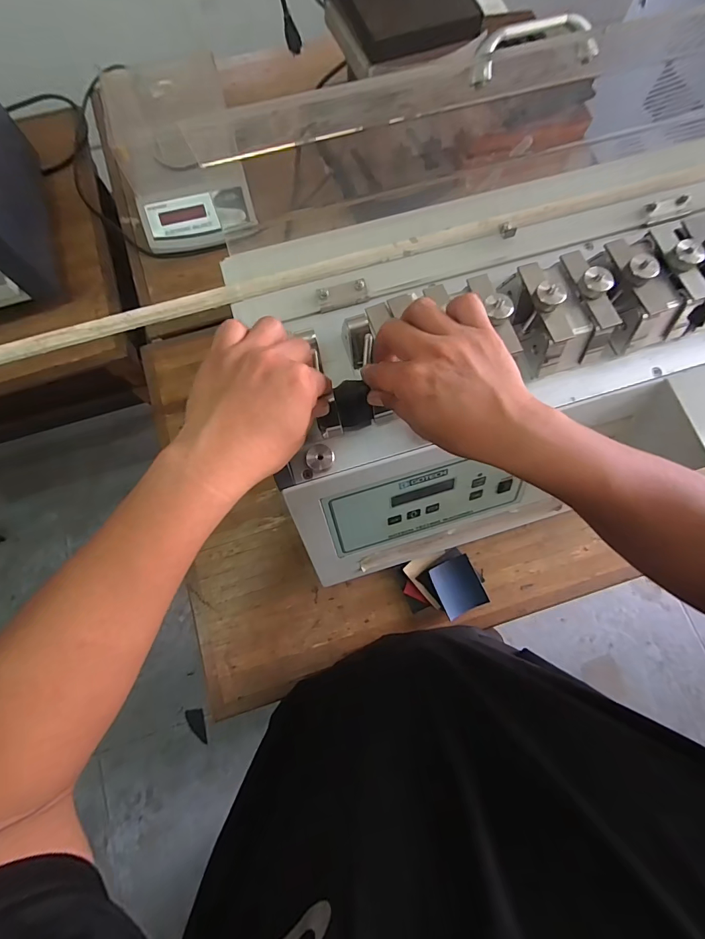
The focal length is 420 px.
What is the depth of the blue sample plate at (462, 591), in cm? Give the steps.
Opposite edges: (446, 555), (473, 610)
Physical span ≈ 8.4 cm
Span in pixels = √((473 − 446)² + (610 − 555)²) = 61 px
Distance from the camera = focal length × physical span / span in pixels = 420 × 8.4 / 61 = 57.8 cm
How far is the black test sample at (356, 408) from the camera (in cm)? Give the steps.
Opposite edges: (348, 380), (358, 429)
Physical span ≈ 4.5 cm
Span in pixels = √((358 − 348)² + (429 − 380)²) = 50 px
Distance from the camera = focal length × physical span / span in pixels = 420 × 4.5 / 50 = 37.8 cm
